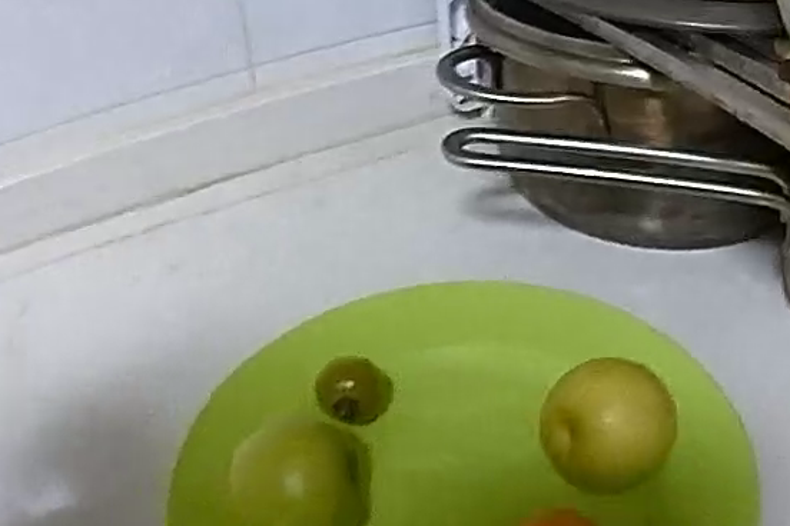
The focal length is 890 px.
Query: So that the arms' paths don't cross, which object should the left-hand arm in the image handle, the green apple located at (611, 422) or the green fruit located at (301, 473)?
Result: The green fruit
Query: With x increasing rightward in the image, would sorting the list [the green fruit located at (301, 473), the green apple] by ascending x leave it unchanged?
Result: Yes
